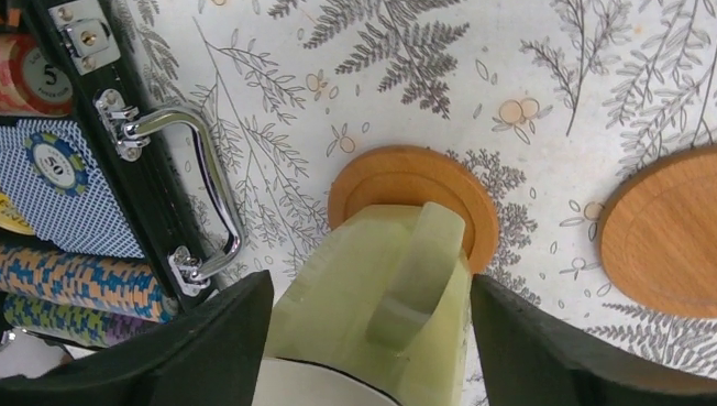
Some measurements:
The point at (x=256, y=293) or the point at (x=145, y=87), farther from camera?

the point at (x=145, y=87)

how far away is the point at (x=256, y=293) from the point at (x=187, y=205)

18.9 cm

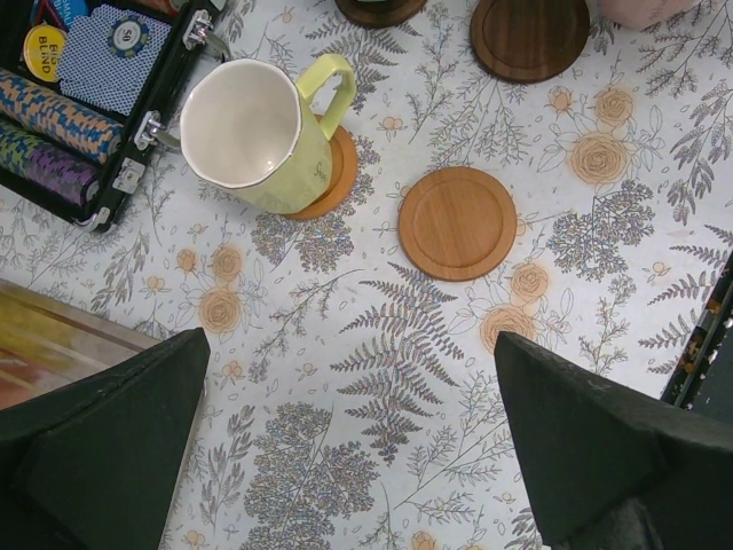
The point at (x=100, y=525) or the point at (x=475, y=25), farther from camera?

the point at (x=475, y=25)

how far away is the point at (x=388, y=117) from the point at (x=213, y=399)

27.9 cm

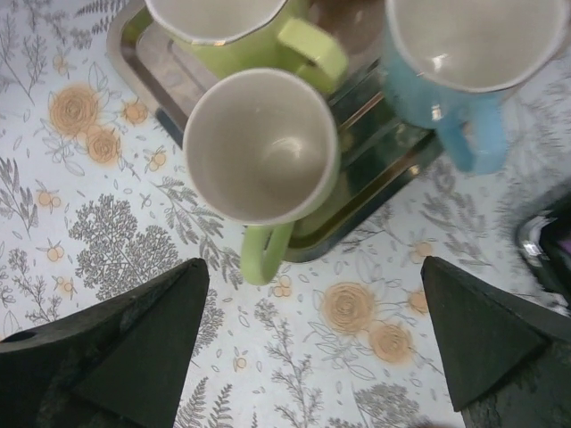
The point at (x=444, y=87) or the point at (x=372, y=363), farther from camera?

the point at (x=372, y=363)

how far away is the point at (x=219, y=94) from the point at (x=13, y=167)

24.1 cm

